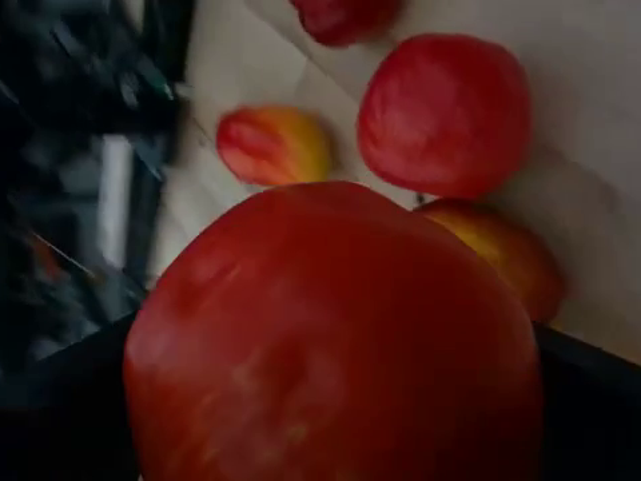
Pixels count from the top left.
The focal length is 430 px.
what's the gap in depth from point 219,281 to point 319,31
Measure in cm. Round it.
Approximately 19 cm.
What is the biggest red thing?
It is a round, red fruit-like object, possibly a tomato or an apple.
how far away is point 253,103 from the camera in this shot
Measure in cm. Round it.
I'd say 38 cm.
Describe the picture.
A large, round red object fills the foreground, with smaller red and red-and-yellow fruit-like objects on a beige surface behind it and blurry dark clutter at the left.
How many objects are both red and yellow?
Two
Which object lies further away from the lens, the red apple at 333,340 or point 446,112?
Point 446,112 is further away.
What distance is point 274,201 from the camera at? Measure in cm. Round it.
Its depth is about 8 cm.
